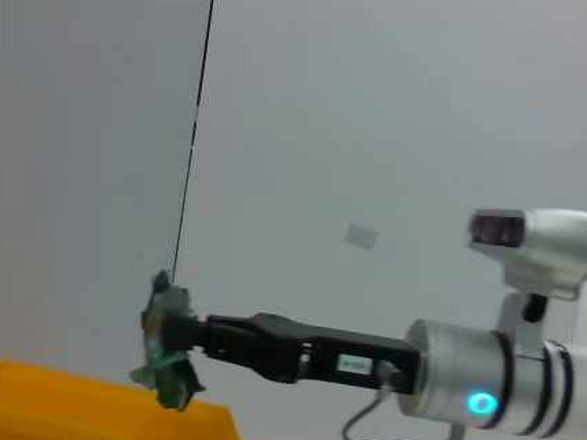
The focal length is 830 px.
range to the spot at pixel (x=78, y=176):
709 millimeters
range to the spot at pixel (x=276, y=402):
835 millimeters
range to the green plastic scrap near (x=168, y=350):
501 millimeters
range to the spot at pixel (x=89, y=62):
710 millimeters
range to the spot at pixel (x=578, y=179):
786 millimeters
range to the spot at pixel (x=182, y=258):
879 millimeters
